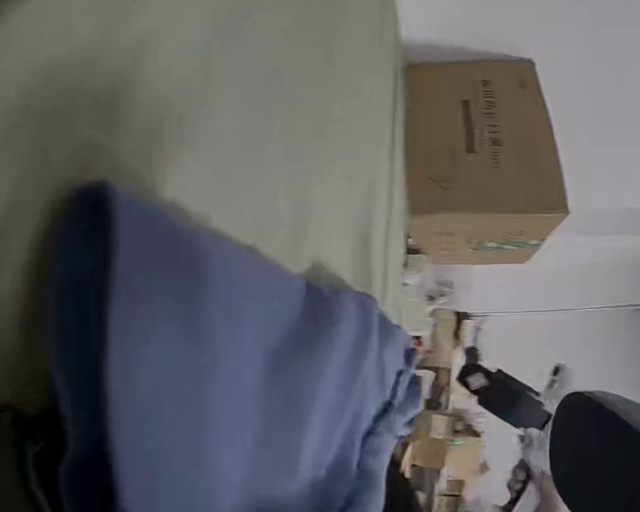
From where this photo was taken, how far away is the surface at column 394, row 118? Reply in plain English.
The surface at column 394, row 118 lies at roughly 0.74 metres from the camera.
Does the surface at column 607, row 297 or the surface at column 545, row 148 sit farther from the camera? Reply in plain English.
Checking the surface at column 607, row 297 against the surface at column 545, row 148, the farther from the camera turns out to be the surface at column 607, row 297.
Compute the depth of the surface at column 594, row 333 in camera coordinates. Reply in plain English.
Looking through the camera, the surface at column 594, row 333 is about 2.65 metres away.
